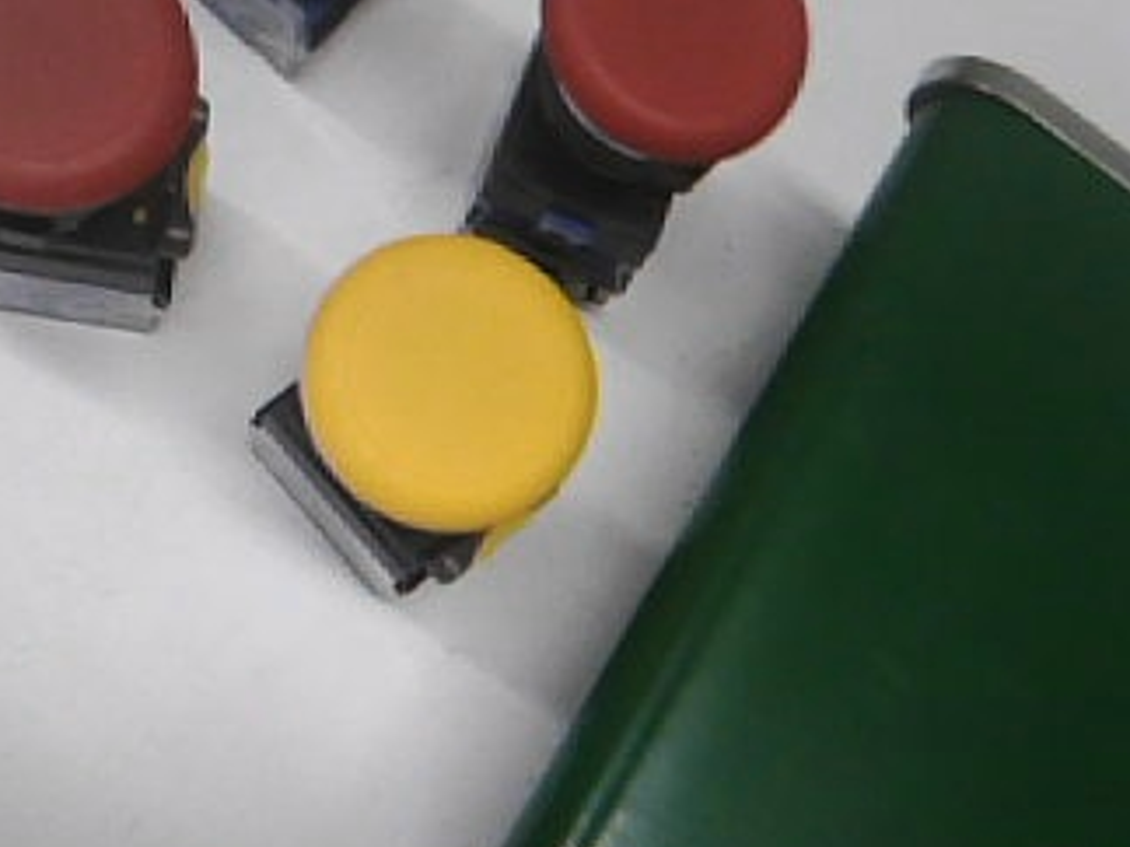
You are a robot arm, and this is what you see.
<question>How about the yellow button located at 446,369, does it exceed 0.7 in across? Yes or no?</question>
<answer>Yes</answer>
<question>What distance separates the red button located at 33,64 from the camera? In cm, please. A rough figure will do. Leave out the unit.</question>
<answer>21</answer>
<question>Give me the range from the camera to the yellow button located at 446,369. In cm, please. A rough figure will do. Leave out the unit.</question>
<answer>22</answer>
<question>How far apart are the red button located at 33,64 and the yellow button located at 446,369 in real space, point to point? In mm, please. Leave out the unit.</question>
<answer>62</answer>
